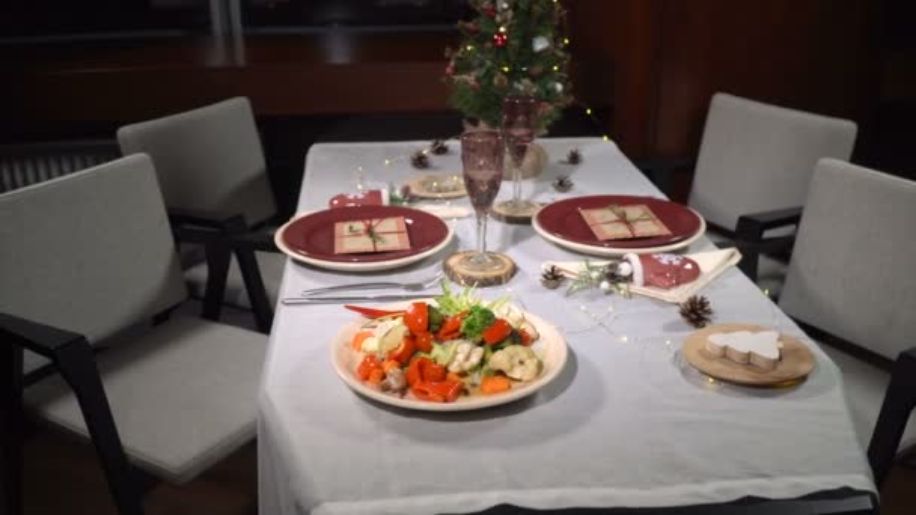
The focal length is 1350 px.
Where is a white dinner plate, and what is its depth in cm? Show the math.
Pixel: (464, 402)
Edge pixels: (335, 369), (561, 369)
Size in pixels = 561 - 335 = 226 px
Actual size ≈ 28.0 cm
Distance = focal length · actual size / size in pixels = 1350 · 28.0 / 226 = 167.3 cm
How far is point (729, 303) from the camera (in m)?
1.873
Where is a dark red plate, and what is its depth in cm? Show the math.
Pixel: (323, 232)
Edge pixels: (280, 235), (448, 229)
Size in pixels = √((448 - 280)² + (235 - 229)²) = 168 px
Actual size ≈ 25.7 cm
Distance = focal length · actual size / size in pixels = 1350 · 25.7 / 168 = 206.5 cm
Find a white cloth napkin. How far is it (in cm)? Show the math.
Pixel: (674, 294)
Edge pixels: (543, 268), (740, 259)
Size in pixels = √((740 - 543)² + (268 - 259)²) = 197 px
Actual size ≈ 28.8 cm
Distance = focal length · actual size / size in pixels = 1350 · 28.8 / 197 = 197.4 cm
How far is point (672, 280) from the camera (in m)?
1.891
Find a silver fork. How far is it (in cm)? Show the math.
Pixel: (377, 286)
Edge pixels: (302, 294), (443, 276)
Size in pixels = √((443 - 302)² + (294 - 276)²) = 142 px
Actual size ≈ 20.3 cm
Distance = focal length · actual size / size in pixels = 1350 · 20.3 / 142 = 193.0 cm
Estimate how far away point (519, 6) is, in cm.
230.9
